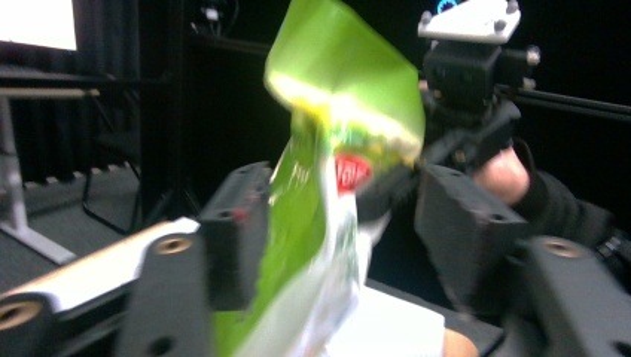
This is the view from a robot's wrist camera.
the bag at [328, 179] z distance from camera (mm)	153
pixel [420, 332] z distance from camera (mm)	451
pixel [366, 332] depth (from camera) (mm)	434
